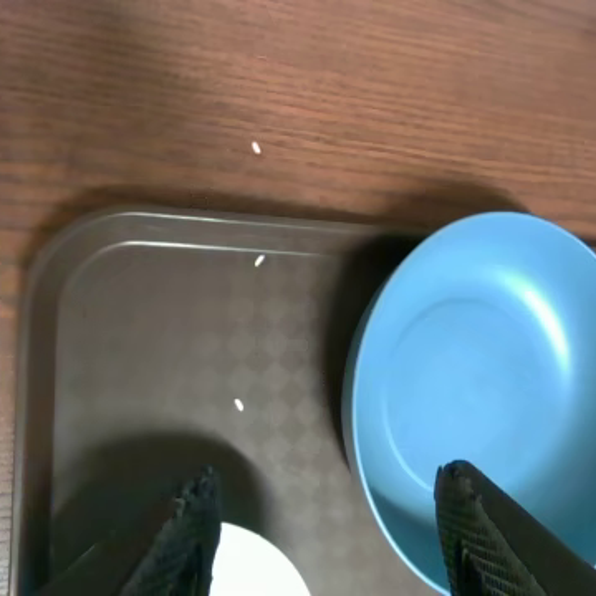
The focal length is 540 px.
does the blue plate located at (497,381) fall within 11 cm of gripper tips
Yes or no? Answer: No
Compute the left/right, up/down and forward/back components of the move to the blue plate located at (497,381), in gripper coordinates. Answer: Right: 10.7 cm, down: 11.8 cm, forward: 20.3 cm
